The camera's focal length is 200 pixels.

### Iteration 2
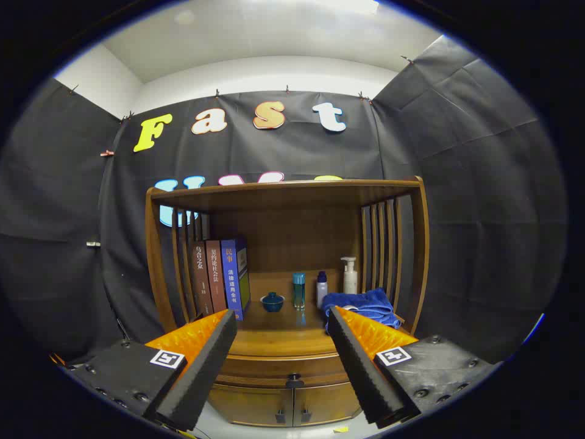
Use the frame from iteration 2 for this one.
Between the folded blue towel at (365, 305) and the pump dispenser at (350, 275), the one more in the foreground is the folded blue towel.

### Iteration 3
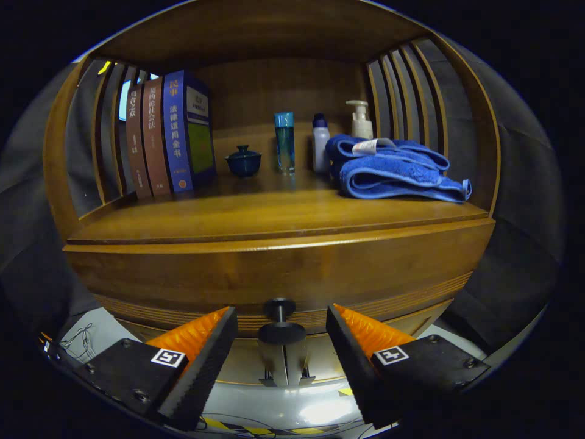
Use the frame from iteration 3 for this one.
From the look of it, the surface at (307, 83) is 374 millimeters from the camera.

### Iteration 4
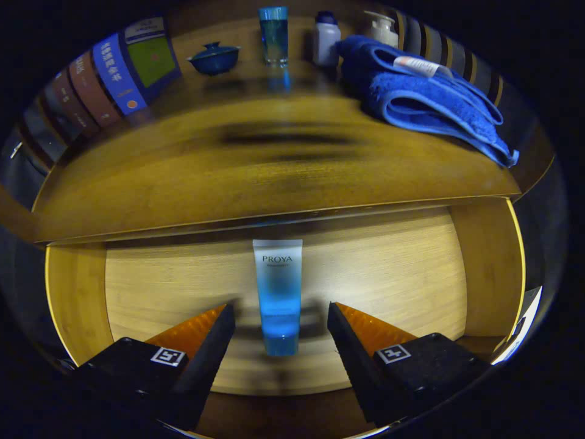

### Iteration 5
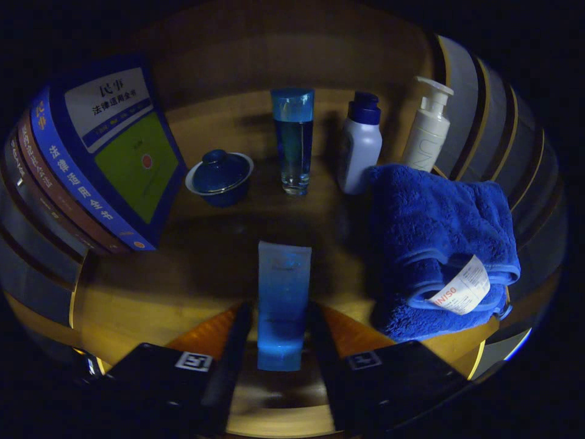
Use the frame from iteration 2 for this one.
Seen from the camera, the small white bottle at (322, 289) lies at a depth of 554 millimeters.
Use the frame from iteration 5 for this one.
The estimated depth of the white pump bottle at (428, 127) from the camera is 151 millimeters.
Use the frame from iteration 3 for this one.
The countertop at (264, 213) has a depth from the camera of 175 millimeters.
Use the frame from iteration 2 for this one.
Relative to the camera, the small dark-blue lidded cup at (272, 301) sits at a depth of 538 millimeters.
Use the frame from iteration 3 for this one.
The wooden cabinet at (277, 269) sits 133 millimeters from the camera.
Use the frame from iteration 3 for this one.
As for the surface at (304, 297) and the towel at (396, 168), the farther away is the towel at (396, 168).
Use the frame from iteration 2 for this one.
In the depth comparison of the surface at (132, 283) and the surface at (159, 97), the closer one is the surface at (132, 283).
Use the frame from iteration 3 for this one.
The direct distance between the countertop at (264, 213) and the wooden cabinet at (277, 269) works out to 63 millimeters.
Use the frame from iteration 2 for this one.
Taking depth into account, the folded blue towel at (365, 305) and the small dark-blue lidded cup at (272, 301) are 269 millimeters apart.
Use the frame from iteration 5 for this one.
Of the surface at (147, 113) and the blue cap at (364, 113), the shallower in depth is the blue cap at (364, 113).
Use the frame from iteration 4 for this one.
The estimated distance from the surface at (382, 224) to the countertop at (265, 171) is 144 millimeters.
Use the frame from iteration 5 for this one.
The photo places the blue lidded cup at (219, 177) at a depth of 177 millimeters.
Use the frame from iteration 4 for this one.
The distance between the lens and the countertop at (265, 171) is 94 millimeters.
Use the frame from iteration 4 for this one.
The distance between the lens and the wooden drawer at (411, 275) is 169 millimeters.
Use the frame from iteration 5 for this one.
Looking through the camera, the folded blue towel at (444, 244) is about 92 millimeters away.
